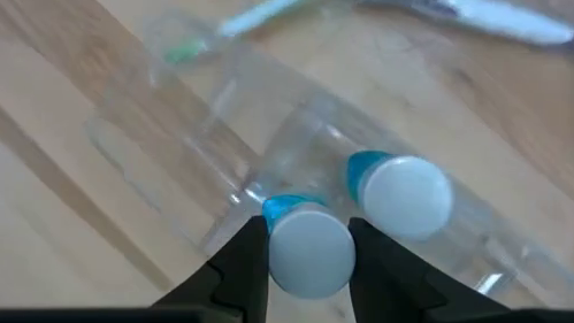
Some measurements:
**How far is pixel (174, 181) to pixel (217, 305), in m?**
0.158m.

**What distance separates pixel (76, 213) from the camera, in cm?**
21.8cm.

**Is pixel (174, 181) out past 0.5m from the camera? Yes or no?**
No.

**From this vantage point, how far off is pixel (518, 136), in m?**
0.180m.

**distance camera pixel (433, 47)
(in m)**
0.184m.

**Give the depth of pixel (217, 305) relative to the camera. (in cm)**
5.9cm.

